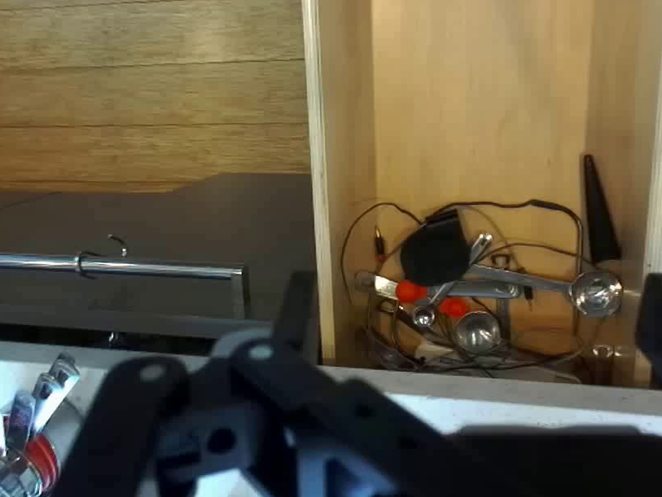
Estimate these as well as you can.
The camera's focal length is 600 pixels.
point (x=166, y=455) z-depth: 10 cm
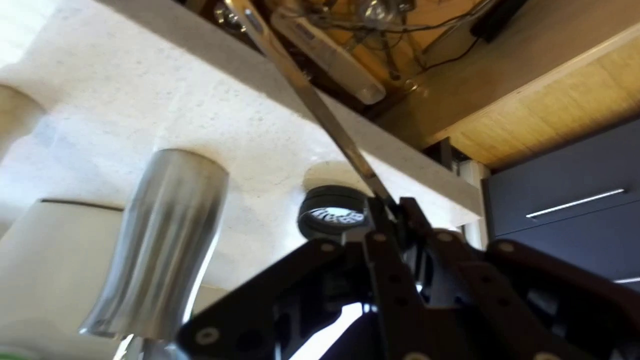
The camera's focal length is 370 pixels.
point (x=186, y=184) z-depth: 33 cm
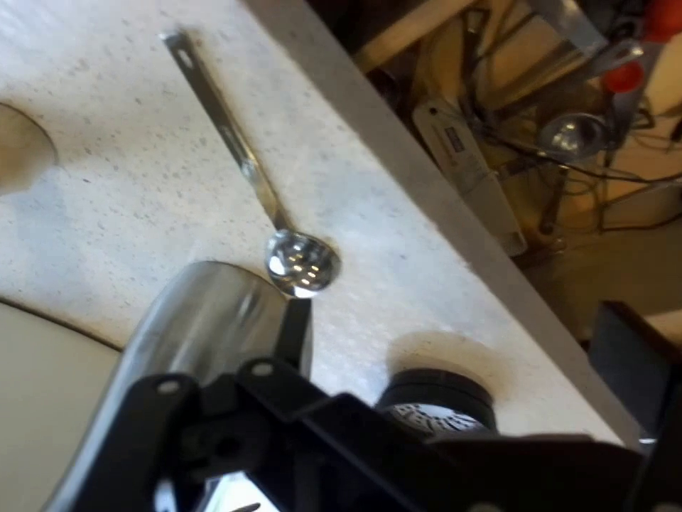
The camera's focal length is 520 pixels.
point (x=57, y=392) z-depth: 40 cm
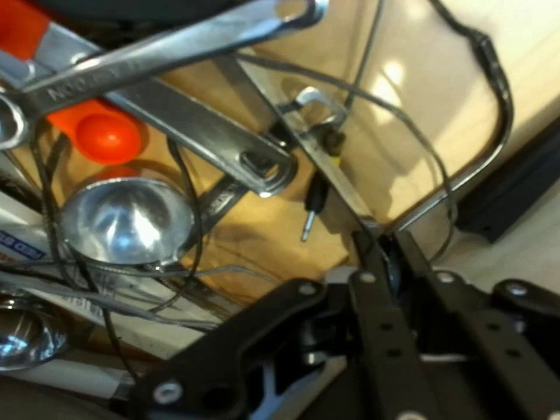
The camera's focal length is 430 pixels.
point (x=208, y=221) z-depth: 15 cm
